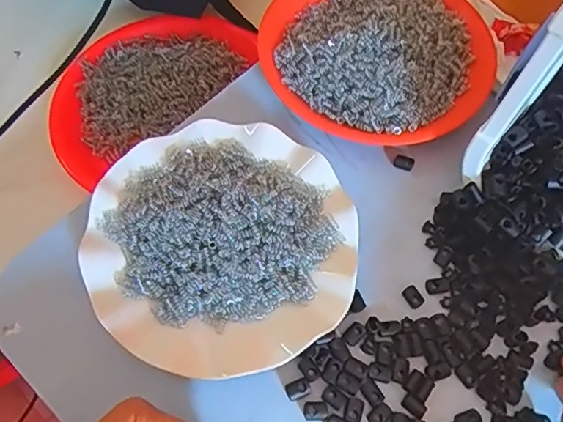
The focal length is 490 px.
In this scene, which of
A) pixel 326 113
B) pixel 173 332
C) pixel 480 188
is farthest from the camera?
pixel 326 113

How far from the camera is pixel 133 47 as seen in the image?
497 mm

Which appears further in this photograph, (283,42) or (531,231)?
(283,42)

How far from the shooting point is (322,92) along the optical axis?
15.34 inches

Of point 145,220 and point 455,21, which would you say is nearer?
point 145,220

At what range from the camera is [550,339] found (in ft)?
1.082

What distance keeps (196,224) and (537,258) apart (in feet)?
0.764

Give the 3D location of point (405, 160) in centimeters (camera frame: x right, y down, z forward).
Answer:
(9.8, -4.0, 38.9)

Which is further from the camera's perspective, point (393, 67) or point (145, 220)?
point (393, 67)

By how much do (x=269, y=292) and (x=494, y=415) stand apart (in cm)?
16.2

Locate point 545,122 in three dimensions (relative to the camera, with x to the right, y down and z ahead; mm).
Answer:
(172, -57, 318)

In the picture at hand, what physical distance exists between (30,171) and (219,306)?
26.8cm

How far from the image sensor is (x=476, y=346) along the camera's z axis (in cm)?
32.6

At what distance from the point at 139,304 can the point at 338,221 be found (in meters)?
0.145

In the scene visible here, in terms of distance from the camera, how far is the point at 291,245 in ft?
1.094

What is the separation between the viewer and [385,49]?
0.397 meters

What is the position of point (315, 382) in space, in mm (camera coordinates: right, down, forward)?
(22, 111, 316)

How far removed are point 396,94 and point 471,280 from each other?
154mm

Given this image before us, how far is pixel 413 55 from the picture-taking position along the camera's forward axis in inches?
15.60

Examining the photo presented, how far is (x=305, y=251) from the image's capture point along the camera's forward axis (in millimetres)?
333

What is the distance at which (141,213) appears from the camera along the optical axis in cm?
33.7

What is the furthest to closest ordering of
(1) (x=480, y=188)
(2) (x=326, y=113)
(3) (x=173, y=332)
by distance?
(2) (x=326, y=113)
(1) (x=480, y=188)
(3) (x=173, y=332)

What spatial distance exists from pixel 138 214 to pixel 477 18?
33.2 centimetres
